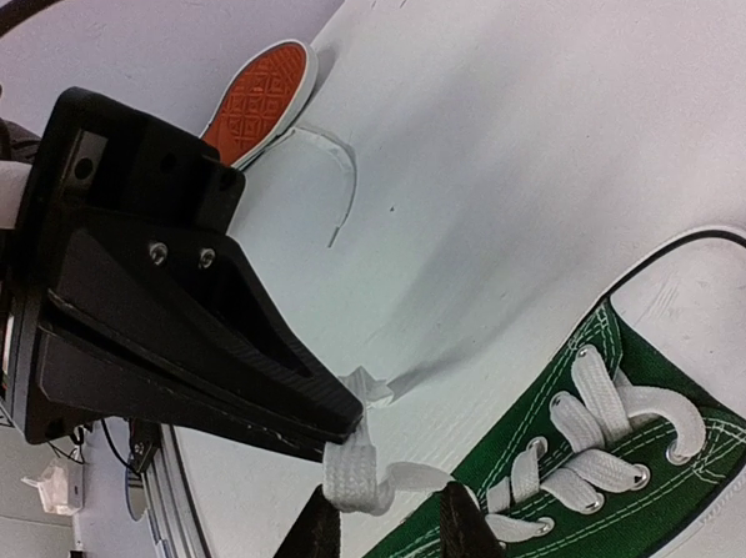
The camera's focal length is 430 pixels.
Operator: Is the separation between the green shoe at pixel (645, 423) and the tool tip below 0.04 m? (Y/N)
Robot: N
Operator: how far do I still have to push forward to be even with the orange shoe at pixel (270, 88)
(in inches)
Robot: 16.1 in from the fingertips.
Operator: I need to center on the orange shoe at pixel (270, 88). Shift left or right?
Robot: Hmm, left.
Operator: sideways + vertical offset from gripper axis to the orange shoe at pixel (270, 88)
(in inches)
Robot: Shift 5.2 in left and 3.4 in up.
